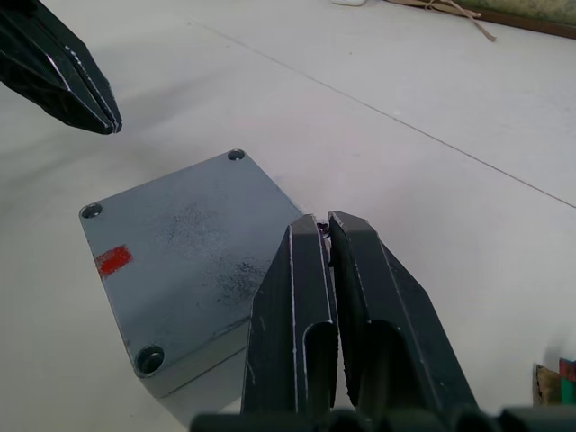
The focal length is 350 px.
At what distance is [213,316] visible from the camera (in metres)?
0.10

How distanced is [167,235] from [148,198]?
0.02m

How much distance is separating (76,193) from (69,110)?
0.08 metres

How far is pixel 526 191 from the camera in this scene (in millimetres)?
211

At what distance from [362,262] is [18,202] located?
0.21m

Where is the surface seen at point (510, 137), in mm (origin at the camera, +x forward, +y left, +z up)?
(253, -161, 55)

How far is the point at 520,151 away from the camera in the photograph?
24.0 centimetres

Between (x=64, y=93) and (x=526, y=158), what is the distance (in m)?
0.26

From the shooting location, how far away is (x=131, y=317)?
0.309ft

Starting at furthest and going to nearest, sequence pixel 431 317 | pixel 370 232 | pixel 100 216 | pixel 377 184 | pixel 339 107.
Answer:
pixel 339 107 → pixel 377 184 → pixel 100 216 → pixel 370 232 → pixel 431 317

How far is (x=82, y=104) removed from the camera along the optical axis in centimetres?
13.1

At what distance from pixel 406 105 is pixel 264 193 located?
20.0 centimetres

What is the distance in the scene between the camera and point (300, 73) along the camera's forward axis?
1.050 feet

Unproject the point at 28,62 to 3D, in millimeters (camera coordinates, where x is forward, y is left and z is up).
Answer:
(128, 95, 55)

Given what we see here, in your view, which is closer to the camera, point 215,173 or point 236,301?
point 236,301

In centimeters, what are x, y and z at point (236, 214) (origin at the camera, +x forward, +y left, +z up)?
(12.2, 1.8, 0.0)

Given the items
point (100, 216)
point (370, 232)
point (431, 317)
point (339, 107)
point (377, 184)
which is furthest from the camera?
point (339, 107)

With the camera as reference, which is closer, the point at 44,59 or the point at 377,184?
the point at 44,59

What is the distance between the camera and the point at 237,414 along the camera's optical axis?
53mm

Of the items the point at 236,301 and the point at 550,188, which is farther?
the point at 550,188

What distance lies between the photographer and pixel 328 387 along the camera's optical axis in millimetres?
68

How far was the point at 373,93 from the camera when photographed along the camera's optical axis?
0.970 feet

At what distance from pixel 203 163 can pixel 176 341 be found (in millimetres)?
74
